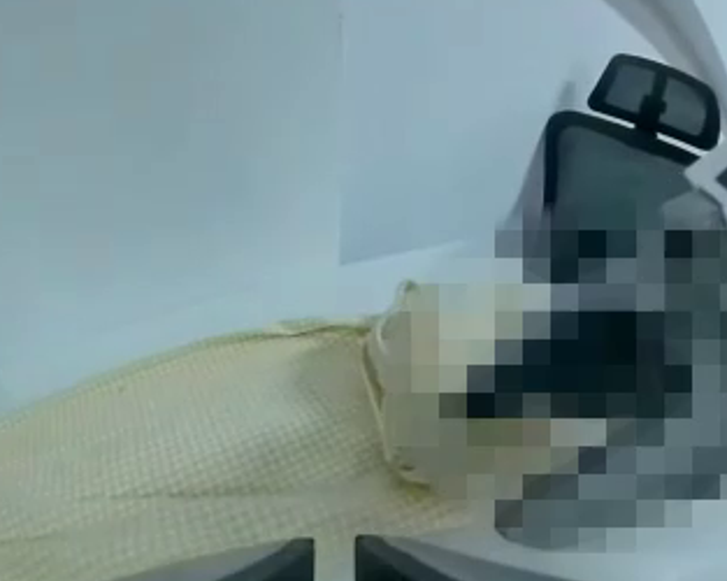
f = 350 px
For this image, determine the depth of the spot at (286, 47). Report lengths in cm. Roughly is fine. 31 centimeters
Depth reading at the pants at (131, 461)? Report lengths in cm. Roughly is fine. 19 centimeters
distance camera the spot at (481, 266)
Report lengths in cm. Roughly is fine. 49 centimeters
Which is nearer to the camera, would you say: the spot at (119, 175) or the spot at (426, 219)? the spot at (119, 175)
Work out how far the spot at (214, 452) is from the camera's viewpoint. Report lengths in cm. Roughly is fine. 20 centimeters
